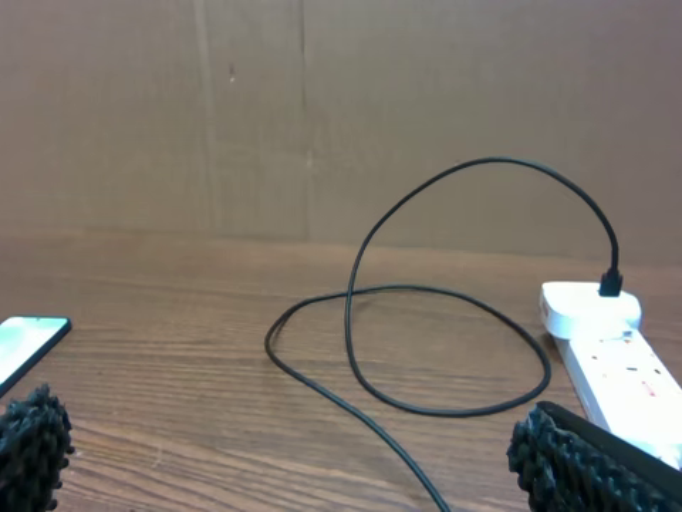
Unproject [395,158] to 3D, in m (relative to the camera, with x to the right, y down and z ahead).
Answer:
(0.069, -0.125, 0.602)

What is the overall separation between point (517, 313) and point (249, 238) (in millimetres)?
381

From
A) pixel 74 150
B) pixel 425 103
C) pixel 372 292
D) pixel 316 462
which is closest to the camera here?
pixel 316 462

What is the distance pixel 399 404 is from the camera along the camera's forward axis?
36.1cm

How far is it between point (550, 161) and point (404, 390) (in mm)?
353

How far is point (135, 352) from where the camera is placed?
425 mm

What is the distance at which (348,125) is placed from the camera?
0.60 meters

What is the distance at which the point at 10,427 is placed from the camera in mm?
73

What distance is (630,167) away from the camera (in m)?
0.56

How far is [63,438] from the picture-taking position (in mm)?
88

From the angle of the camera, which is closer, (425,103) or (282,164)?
(425,103)

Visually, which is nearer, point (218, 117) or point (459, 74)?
point (459, 74)

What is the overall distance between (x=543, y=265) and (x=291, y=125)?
36.3 centimetres

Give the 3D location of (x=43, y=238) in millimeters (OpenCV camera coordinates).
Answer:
(-474, -28, 693)

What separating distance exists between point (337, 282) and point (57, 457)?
466mm

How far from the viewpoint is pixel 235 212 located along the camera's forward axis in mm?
674

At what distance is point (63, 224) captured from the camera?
2.437ft
